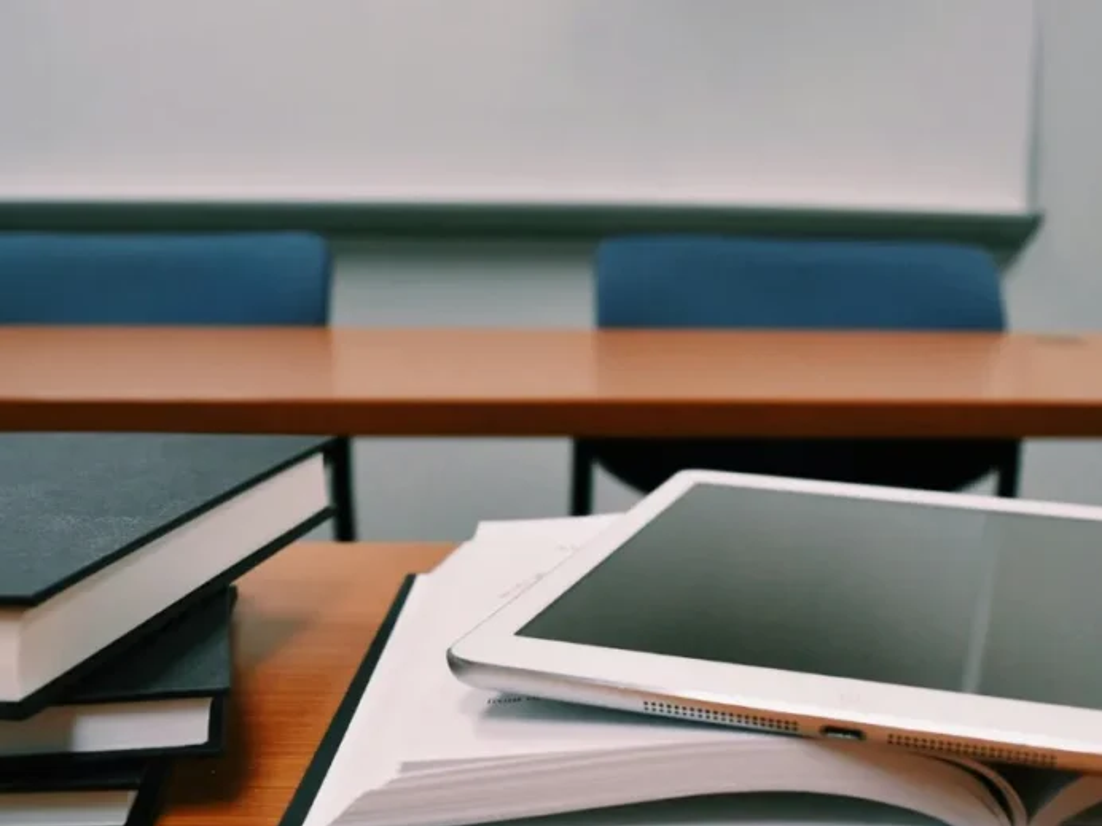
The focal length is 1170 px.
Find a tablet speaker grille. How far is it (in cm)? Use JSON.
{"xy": [972, 750], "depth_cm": 23.8}
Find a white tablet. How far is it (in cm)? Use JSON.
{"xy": [900, 629], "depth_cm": 28.6}
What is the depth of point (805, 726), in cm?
24.6
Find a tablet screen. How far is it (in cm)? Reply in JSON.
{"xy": [895, 600], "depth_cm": 30.6}
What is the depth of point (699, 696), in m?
0.252
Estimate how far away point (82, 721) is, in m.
0.274
